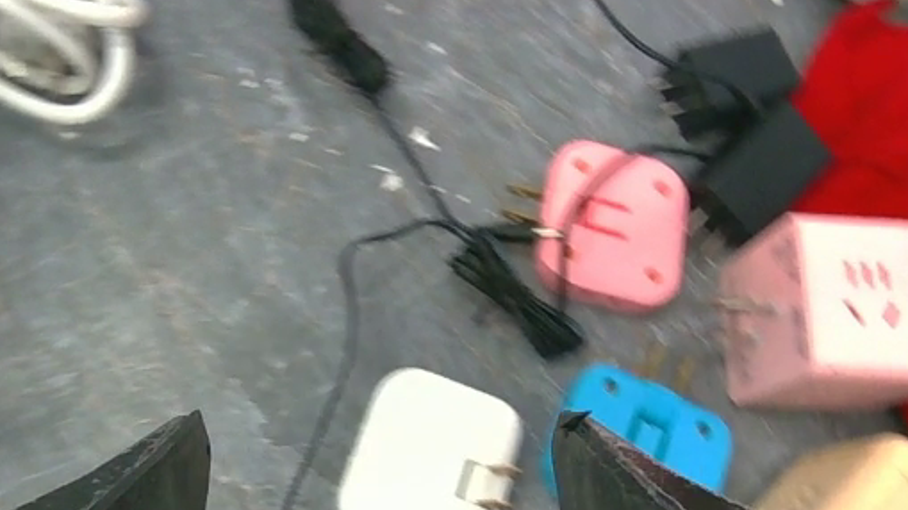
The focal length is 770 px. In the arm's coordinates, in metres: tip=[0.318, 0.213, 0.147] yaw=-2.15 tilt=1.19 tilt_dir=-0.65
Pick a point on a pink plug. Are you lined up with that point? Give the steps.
Pink plug: at (846, 339)
Going straight down, the gripper lands at: (311, 498)
Offset right in the image ~ 0.175 m
Offset up in the image ~ 0.051 m
Image right, in the arm's axes = (cos(yaw), sin(yaw)) = (cos(-2.15), sin(-2.15)) = (-0.547, -0.837)
Image up, in the arm's axes = (-sin(yaw), cos(yaw)) = (0.837, -0.547)
Move = offset right * image right + offset up * image up = 0.175 * (-0.547, -0.837) + 0.051 * (0.837, -0.547) = (-0.053, -0.174) m
Goal = tip + move = (0.318, 0.213) + (-0.053, -0.174) = (0.265, 0.039) m
Length of the move = sqrt((-0.053)**2 + (-0.174)**2) = 0.182 m
Lined up (within 0.02 m)? 0.182 >= 0.02, so no
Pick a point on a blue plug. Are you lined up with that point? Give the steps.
Blue plug: at (678, 434)
Going straight down, the gripper lands at: (311, 498)
Offset right in the image ~ 0.135 m
Offset up in the image ~ 0.025 m
Image right, in the arm's axes = (cos(yaw), sin(yaw)) = (cos(-2.15), sin(-2.15)) = (-0.547, -0.837)
Image up, in the arm's axes = (-sin(yaw), cos(yaw)) = (0.837, -0.547)
Move = offset right * image right + offset up * image up = 0.135 * (-0.547, -0.837) + 0.025 * (0.837, -0.547) = (-0.053, -0.127) m
Goal = tip + move = (0.318, 0.213) + (-0.053, -0.127) = (0.265, 0.086) m
Length of the move = sqrt((-0.053)**2 + (-0.127)**2) = 0.138 m
Lined up (within 0.02 m)? 0.138 >= 0.02, so no
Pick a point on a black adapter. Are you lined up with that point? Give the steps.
Black adapter: at (730, 77)
Going straight down, the gripper lands at: (311, 498)
Offset right in the image ~ 0.167 m
Offset up in the image ~ 0.175 m
Image right, in the arm's axes = (cos(yaw), sin(yaw)) = (cos(-2.15), sin(-2.15)) = (-0.547, -0.837)
Image up, in the arm's axes = (-sin(yaw), cos(yaw)) = (0.837, -0.547)
Move = offset right * image right + offset up * image up = 0.167 * (-0.547, -0.837) + 0.175 * (0.837, -0.547) = (0.055, -0.236) m
Goal = tip + move = (0.318, 0.213) + (0.055, -0.236) = (0.373, -0.023) m
Length of the move = sqrt(0.055**2 + (-0.236)**2) = 0.242 m
Lined up (within 0.02 m)? 0.242 >= 0.02, so no
